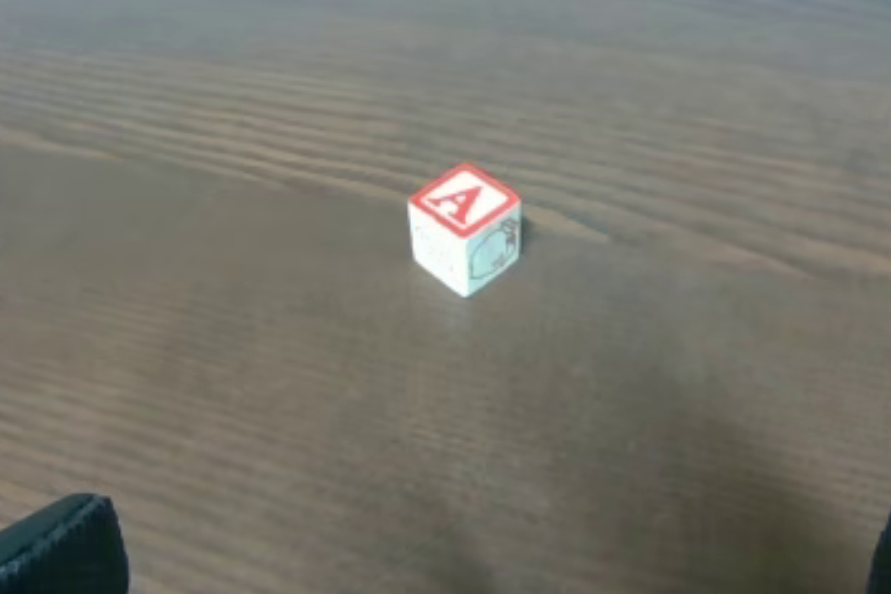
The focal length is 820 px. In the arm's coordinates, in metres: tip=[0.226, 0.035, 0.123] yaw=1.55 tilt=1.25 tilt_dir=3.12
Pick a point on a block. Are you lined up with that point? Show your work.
Block: at (464, 230)
Going straight down, the gripper lands: below the picture
Error right in the picture ≈ -0.009 m
Error up in the picture ≈ 0.162 m
Picture right, in the arm's axes = (cos(yaw), sin(yaw)) = (cos(1.55), sin(1.55)) = (0.021, 1.000)
Picture up, in the arm's axes = (-sin(yaw), cos(yaw)) = (-1.000, 0.021)
Move = error right * picture right + error up * picture up = -0.009 * (0.021, 1.000) + 0.162 * (-1.000, 0.021) = (-0.162, -0.006) m
Target = tip + move = (0.226, 0.035) + (-0.162, -0.006) = (0.064, 0.029) m
Distance to move = sqrt((-0.162)^2 + (-0.006)^2) = 0.162 m
Lined up (within 0.02 m)? 0.162 >= 0.02, so no
